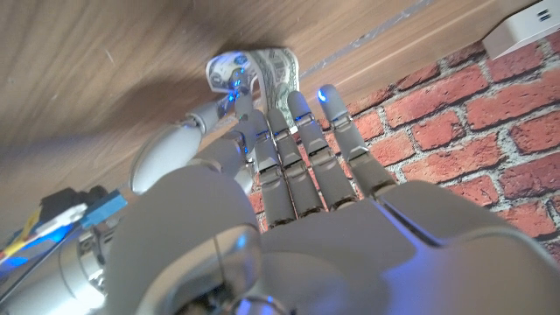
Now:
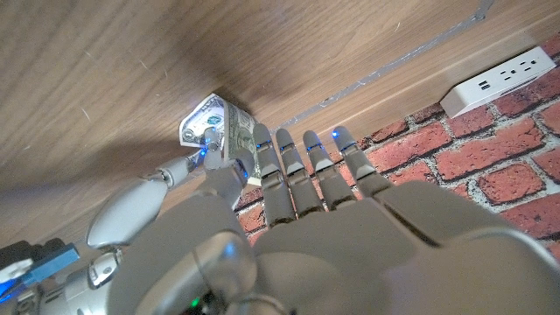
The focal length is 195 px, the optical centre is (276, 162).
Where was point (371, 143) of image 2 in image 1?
[395, 92]
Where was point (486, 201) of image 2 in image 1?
[516, 151]
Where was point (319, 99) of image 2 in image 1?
[354, 36]
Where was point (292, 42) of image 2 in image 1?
out of view
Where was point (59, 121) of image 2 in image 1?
[85, 64]
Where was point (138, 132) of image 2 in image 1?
[163, 78]
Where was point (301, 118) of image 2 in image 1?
[330, 61]
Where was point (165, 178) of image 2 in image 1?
[198, 125]
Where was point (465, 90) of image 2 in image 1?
[518, 23]
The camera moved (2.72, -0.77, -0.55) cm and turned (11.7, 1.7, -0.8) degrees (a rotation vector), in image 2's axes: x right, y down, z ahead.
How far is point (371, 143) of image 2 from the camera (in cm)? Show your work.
In image 1: (395, 92)
Lens distortion: small, but non-square pixels can throw off triangulation
Estimated depth ≈ 47.8 cm
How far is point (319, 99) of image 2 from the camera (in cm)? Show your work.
In image 1: (354, 36)
Lens distortion: small, but non-square pixels can throw off triangulation
Estimated depth ≈ 25.0 cm
